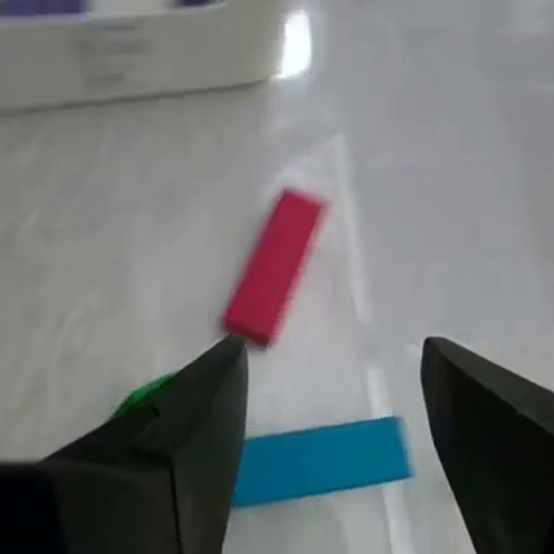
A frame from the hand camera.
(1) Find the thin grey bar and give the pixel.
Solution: I'd need a view that shows the thin grey bar, and this one doesn't.
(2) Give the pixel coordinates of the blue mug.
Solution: I don't see a blue mug.
